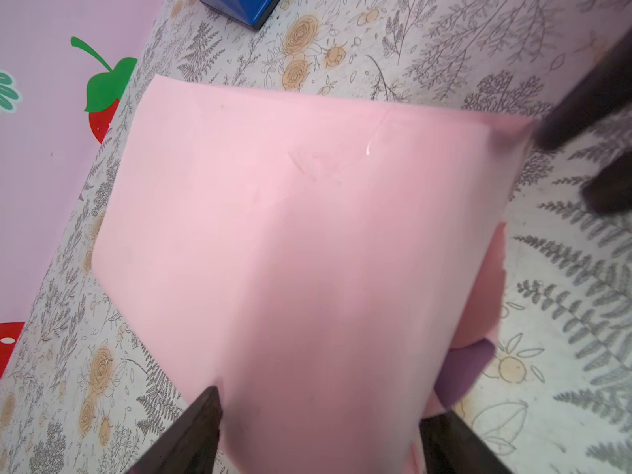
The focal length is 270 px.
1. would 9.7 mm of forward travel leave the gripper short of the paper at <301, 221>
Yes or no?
yes
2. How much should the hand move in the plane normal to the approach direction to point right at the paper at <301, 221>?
6 mm left and 55 mm up
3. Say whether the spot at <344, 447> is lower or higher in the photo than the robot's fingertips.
lower
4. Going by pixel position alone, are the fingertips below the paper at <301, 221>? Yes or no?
yes
